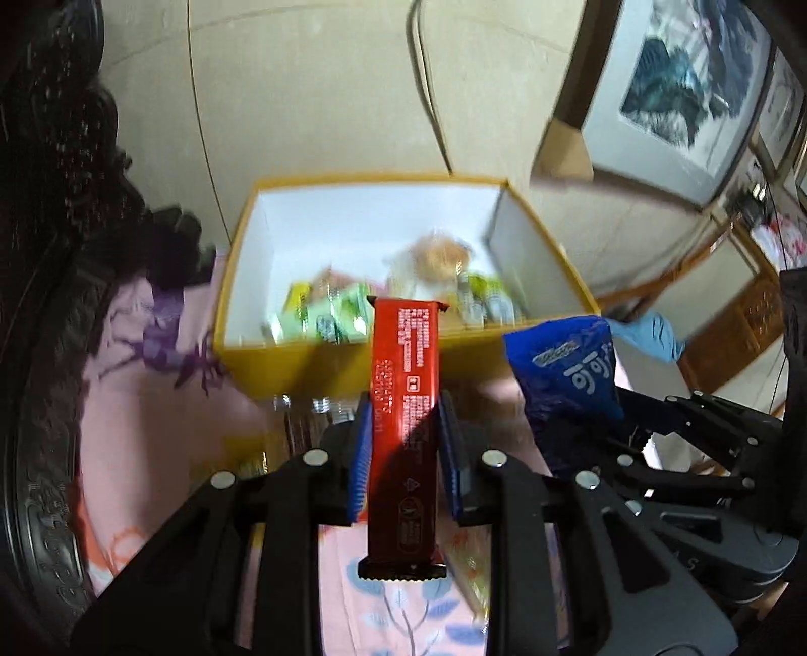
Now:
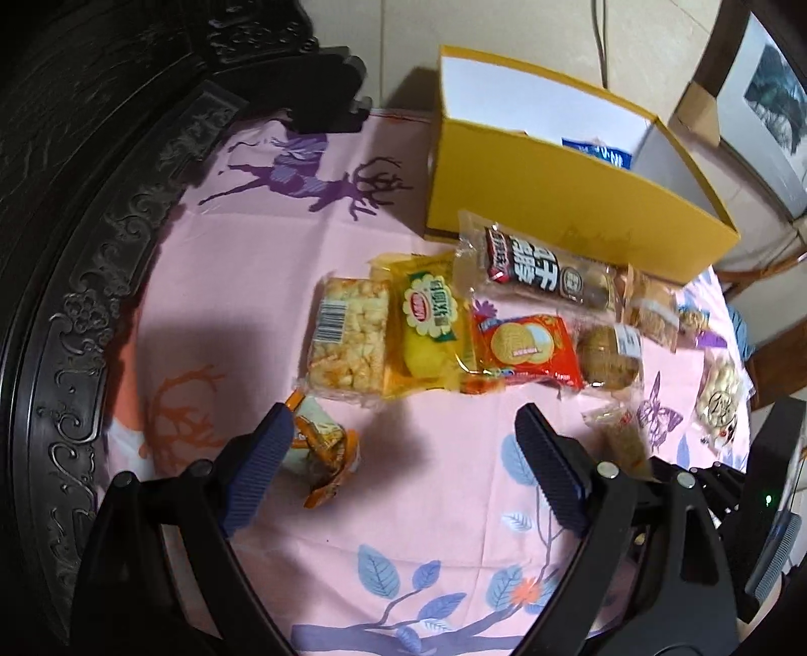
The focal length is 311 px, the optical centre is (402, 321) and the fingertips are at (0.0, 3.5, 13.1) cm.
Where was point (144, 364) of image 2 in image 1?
[96, 525]
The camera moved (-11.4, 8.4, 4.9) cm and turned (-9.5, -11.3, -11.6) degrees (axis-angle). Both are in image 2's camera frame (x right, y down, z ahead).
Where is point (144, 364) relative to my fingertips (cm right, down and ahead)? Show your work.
Match in image 1: (96, 525)
Lens distortion: too large to triangulate
Depth ≈ 18.6 cm
Right of the camera ≈ -21.1 cm
Down from the camera ≈ 3.5 cm
Offset = (right, down, depth) − fingertips = (-21.1, 3.5, 18.6) − (0.0, 3.5, 13.1) = (-21.1, 0.0, 5.5) cm
Would closing now pinch that exact spot? no
